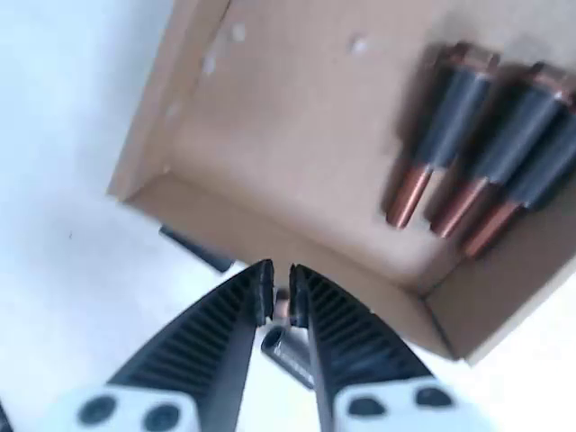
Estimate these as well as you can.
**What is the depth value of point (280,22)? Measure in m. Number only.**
0.154

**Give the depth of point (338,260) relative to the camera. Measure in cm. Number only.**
19.1

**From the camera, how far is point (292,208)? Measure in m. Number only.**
0.184

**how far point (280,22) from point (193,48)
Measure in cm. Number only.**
3.5

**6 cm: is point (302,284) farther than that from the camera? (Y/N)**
Y

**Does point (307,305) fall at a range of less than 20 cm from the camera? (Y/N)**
Y

